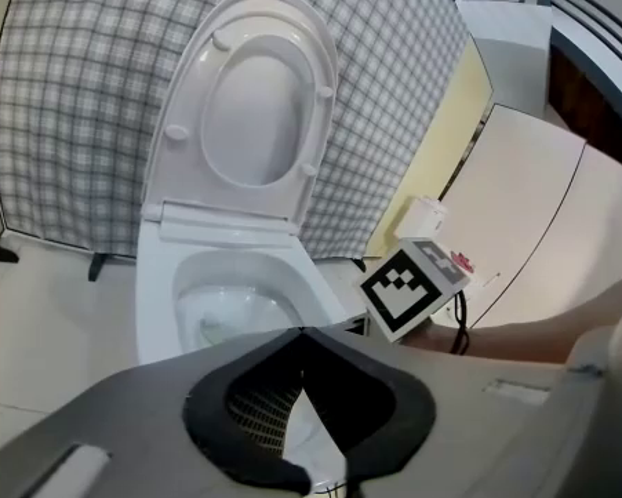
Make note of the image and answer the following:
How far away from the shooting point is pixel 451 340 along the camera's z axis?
179 mm

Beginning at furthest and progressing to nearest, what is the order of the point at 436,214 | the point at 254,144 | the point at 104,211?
1. the point at 436,214
2. the point at 104,211
3. the point at 254,144

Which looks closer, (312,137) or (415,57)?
(312,137)

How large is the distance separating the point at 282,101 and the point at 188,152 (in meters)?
0.25

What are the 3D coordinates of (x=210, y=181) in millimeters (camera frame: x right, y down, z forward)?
(-198, -130, 367)

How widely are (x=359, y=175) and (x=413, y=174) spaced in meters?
0.50

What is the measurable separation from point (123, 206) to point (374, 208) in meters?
1.24

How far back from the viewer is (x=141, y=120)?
1.335ft

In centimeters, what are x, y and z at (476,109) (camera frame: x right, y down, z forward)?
(130.6, -100.4, 116.8)

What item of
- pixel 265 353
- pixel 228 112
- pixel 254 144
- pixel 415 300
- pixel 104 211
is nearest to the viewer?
pixel 265 353

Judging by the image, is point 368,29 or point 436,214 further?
point 436,214

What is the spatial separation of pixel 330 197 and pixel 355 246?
51.1 centimetres

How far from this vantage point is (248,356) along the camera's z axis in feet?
0.27

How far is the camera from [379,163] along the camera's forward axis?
3.304 feet

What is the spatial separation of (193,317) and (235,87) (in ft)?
1.65

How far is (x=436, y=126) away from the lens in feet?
3.49

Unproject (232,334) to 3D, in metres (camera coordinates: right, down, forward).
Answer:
(-0.197, 0.225, 0.508)

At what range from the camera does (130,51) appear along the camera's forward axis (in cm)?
27.6

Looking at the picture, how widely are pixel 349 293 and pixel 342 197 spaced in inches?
21.88

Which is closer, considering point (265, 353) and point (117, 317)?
point (265, 353)

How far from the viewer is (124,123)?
389 millimetres

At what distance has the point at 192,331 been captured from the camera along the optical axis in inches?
15.63

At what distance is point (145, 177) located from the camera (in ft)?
0.97
